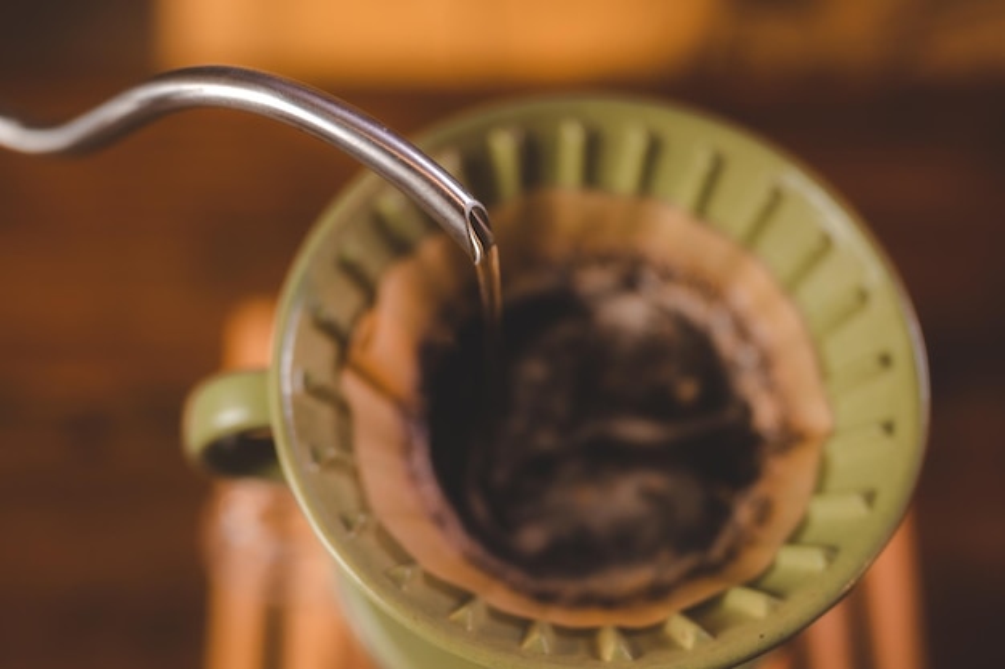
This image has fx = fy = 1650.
How wide does the wet coffee grounds measure? Answer in a sentence.
Answer:
For the wet coffee grounds, the width is 6.8 cm.
is the dripper handle thinner than 4 cm across
Yes or no?
Answer:
yes
Which has more distance from the camera: the dripper handle or the wet coffee grounds? Answer in a sentence.
Answer:
Of the wet coffee grounds and the dripper handle, the more remote from the camera is the wet coffee grounds.
width of the paper coffee filter @ (561, 244)? Answer in a sentence.
Answer:
To grasp the paper coffee filter @ (561, 244), the gripper must open about 9.0 cm.
what depth is the paper coffee filter @ (561, 244) at
Answer in a sentence.
Answer:
The distance from the camera to the paper coffee filter @ (561, 244) is 33.1 cm.
